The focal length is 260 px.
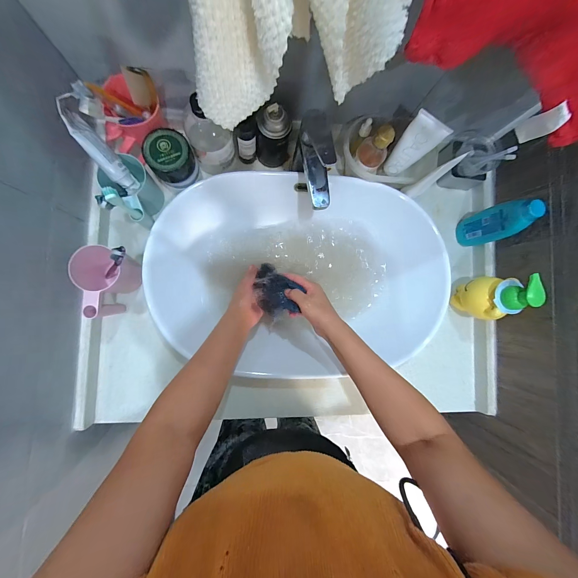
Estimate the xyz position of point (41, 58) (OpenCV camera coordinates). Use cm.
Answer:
(-34.6, -32.2, 36.6)

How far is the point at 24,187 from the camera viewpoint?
0.355 m

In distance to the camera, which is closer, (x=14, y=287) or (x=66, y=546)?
(x=66, y=546)

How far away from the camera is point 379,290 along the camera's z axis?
60.2 centimetres

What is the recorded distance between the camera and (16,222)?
1.130ft

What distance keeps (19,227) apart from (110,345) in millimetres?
249

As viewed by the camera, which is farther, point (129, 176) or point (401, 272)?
point (401, 272)

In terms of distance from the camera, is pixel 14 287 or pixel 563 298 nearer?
pixel 14 287

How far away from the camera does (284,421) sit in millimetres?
916

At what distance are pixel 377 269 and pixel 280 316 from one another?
247 mm

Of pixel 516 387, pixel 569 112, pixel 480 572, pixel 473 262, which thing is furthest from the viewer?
pixel 473 262

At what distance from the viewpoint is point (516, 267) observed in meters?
0.524

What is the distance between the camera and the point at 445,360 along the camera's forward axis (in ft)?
1.926

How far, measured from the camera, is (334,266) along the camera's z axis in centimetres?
61.4

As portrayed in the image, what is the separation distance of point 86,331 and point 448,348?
73.5 cm

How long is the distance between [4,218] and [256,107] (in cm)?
34.2

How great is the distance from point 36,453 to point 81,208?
38.5 centimetres

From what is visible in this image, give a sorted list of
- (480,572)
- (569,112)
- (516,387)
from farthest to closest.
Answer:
(516,387)
(569,112)
(480,572)

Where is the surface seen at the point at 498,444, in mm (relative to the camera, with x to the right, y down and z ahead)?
(431, 319, 540)

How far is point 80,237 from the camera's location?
459mm

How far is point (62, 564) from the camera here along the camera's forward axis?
0.179 m

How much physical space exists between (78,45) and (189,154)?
200 millimetres

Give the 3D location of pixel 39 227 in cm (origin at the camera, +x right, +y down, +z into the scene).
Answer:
(-36.2, -8.9, 38.0)
